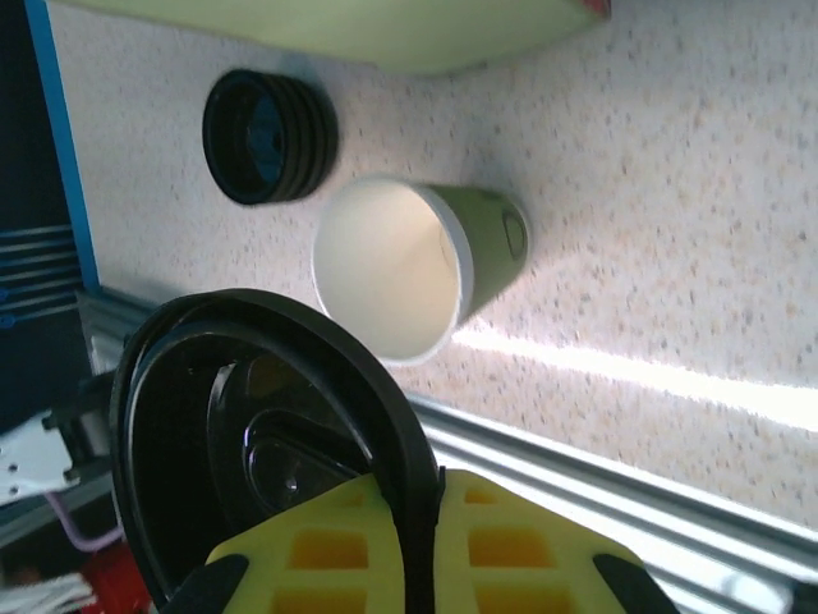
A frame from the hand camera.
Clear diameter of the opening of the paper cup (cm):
8.0 cm
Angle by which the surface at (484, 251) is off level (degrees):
82°
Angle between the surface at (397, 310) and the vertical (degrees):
6°
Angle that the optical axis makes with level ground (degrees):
51°
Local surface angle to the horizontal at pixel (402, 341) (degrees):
70°
